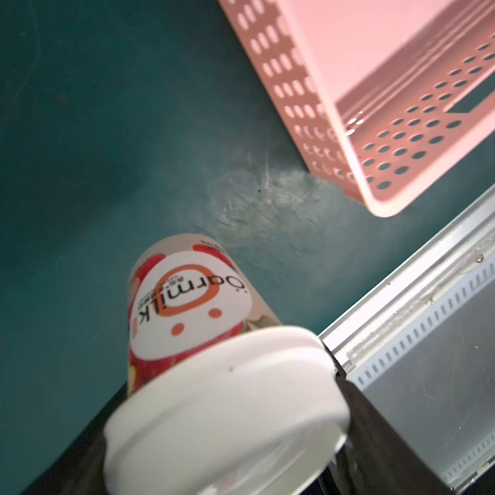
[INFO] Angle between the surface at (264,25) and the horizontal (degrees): 84
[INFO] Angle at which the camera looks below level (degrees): 63
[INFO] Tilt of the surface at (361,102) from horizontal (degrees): 1
